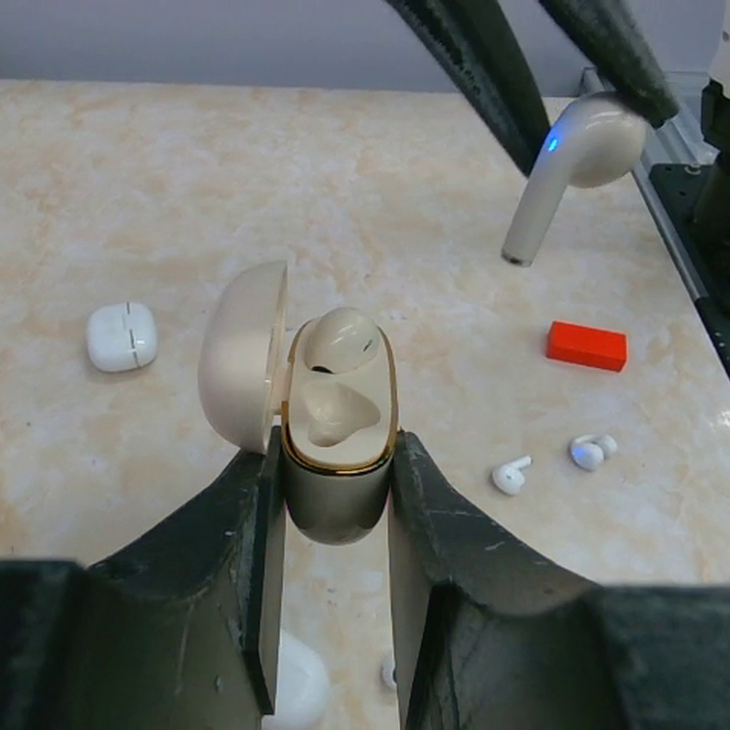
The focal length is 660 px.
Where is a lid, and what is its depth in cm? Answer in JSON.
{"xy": [245, 327], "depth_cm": 12.0}
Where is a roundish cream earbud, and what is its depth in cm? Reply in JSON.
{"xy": [344, 342], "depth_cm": 13.7}
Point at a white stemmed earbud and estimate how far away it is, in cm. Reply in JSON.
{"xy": [590, 151], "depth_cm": 10.8}
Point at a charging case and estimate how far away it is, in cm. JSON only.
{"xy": [259, 384], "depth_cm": 11.5}
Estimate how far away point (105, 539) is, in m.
0.36
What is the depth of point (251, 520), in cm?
9.3
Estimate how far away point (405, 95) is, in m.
0.72
